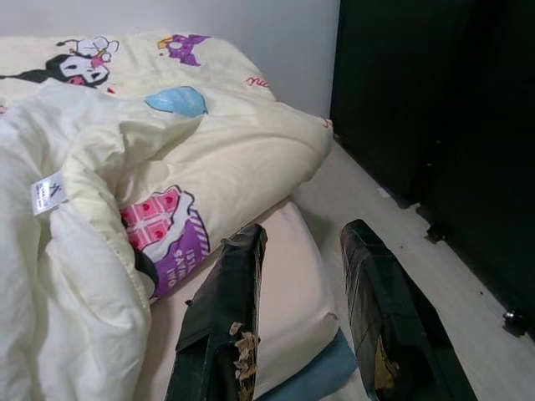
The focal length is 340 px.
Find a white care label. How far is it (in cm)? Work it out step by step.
Location: (48, 194)
Edges: (32, 200), (63, 185)
Size in the image = sqrt((63 - 32)^2 + (200 - 185)^2) = 34 px
Real size ≈ 3.3 cm
Distance = focal length * real size / size in the image = 340 * 3.3 / 34 = 33.0 cm
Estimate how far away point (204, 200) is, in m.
0.416
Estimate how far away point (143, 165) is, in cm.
41.8
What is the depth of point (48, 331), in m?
0.292
